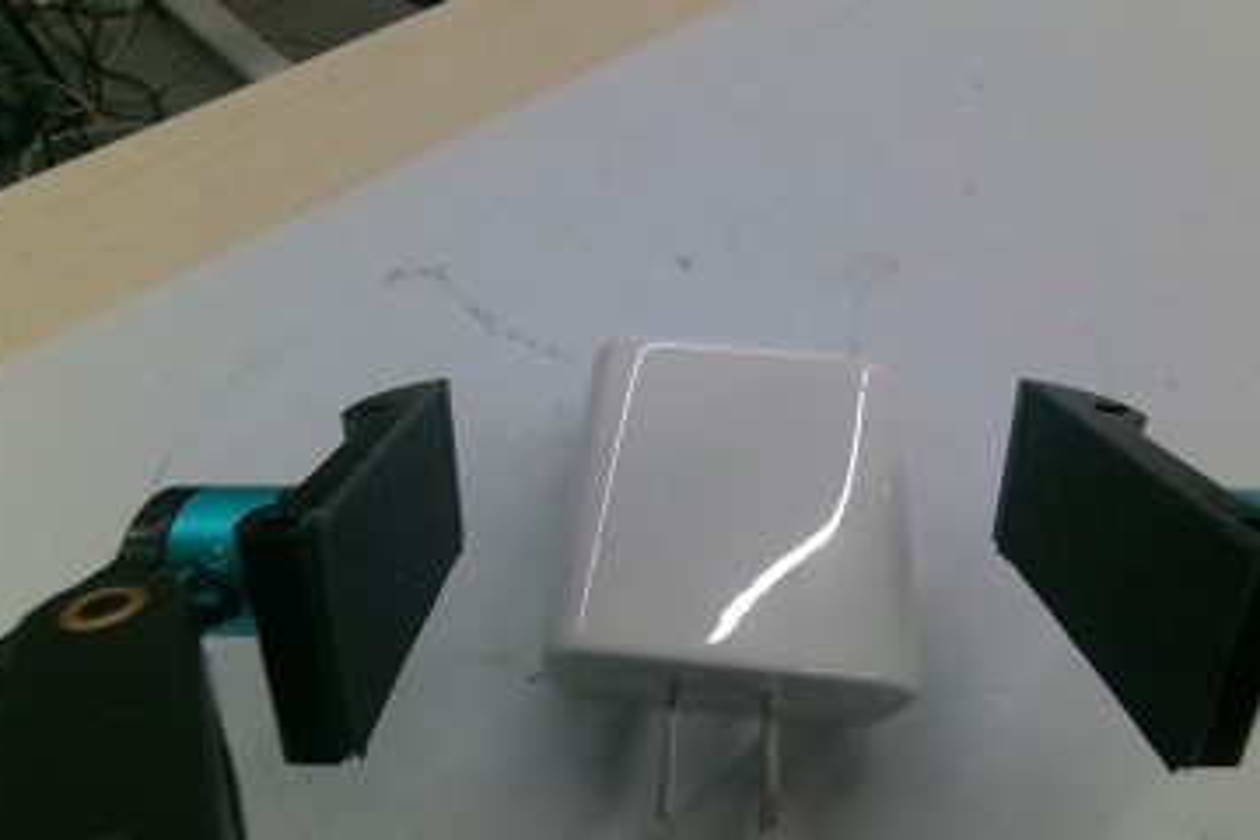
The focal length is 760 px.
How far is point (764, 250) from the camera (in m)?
0.159
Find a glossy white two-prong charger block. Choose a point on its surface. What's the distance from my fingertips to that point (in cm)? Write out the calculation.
Where the fingertips would meet: pixel (730, 463), depth ~ 11.2 cm
Glossy white two-prong charger block: pixel (733, 526), depth ~ 10.3 cm
Forward = object depth - fingertip depth = 10.3 - 11.2 = -0.9 cm
Right of the fingertips ~ -0.1 cm
Down from the fingertips ~ 0.8 cm
Total distance = sqrt(forward**2 + right**2 + down**2) = sqrt((-0.9)**2 + (-0.1)**2 + 0.8**2) = 1.2 cm
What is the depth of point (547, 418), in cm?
13.5
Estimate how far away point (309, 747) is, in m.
0.069
